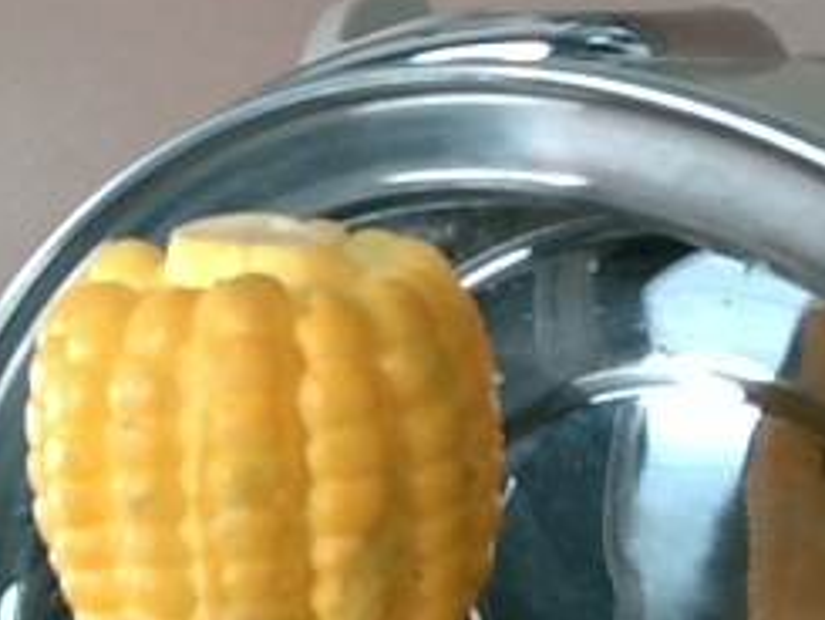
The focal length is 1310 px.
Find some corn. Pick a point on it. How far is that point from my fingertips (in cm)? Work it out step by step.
Where the fingertips would meet: pixel (293, 618), depth ≈ 16.4 cm
Corn: pixel (260, 406), depth ≈ 11.7 cm
Ahead = object depth - fingertip depth = 11.7 - 16.4 = -4.7 cm
Right of the fingertips ≈ 0.0 cm
Down from the fingertips ≈ -3.6 cm
Total distance = √(ahead² + right² + down²) = √((-4.7)² + 0.0² + (-3.6)²) = 5.9 cm
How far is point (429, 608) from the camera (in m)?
0.12
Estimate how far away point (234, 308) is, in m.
0.12
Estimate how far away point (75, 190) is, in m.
0.41
